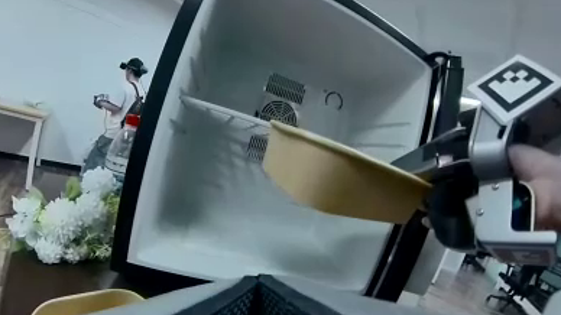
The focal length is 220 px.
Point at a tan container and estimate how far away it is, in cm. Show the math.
Location: (330, 178)
Edge pixels: (328, 213), (353, 149)
Apparent size = √((353 − 328)² + (213 − 149)²) = 69 px
Real size ≈ 5.2 cm
Distance = focal length × real size / apparent size = 220 × 5.2 / 69 = 16.6 cm
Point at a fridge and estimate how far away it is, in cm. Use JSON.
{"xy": [262, 42], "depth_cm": 41.9}
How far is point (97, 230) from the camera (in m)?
0.266
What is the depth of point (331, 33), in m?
0.327
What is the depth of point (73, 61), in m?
2.150
